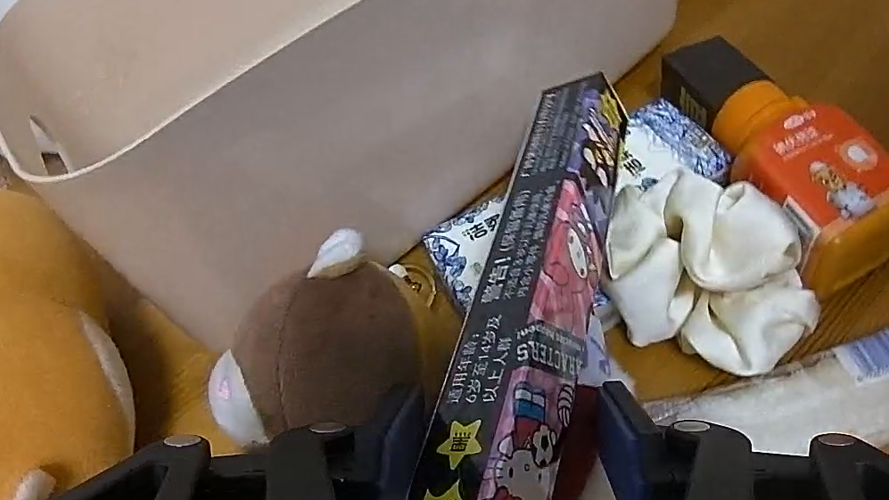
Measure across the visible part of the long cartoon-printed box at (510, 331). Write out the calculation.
Real size ≈ 2.9 cm
Opposite edges: (465, 317), (586, 356)
Apparent size = √((586 − 465)² + (356 − 317)²) = 127 px
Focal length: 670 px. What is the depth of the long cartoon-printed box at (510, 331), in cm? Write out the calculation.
Distance = focal length × real size / apparent size = 670 × 2.9 / 127 = 15.3 cm
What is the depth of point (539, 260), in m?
0.153
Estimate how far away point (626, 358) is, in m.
0.220
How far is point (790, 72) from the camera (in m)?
0.300
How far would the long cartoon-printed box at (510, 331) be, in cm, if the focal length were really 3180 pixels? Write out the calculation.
Distance = focal length × real size / apparent size = 3180 × 2.9 / 127 = 72.6 cm
